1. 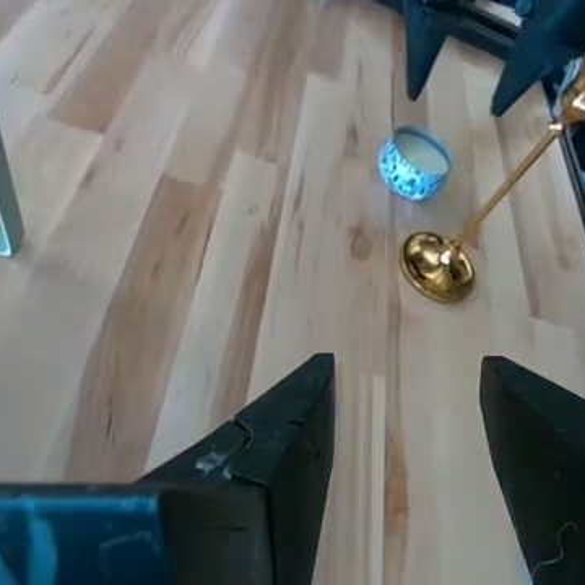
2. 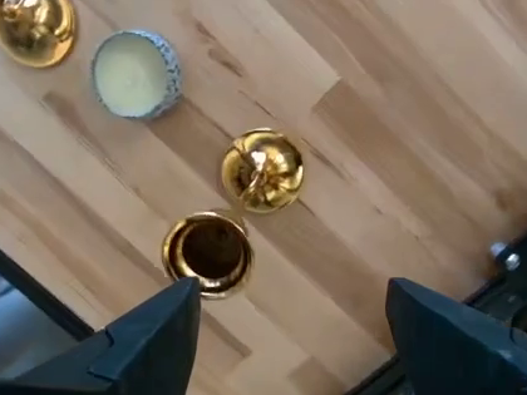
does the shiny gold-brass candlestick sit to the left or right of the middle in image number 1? right
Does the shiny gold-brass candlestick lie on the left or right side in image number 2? left
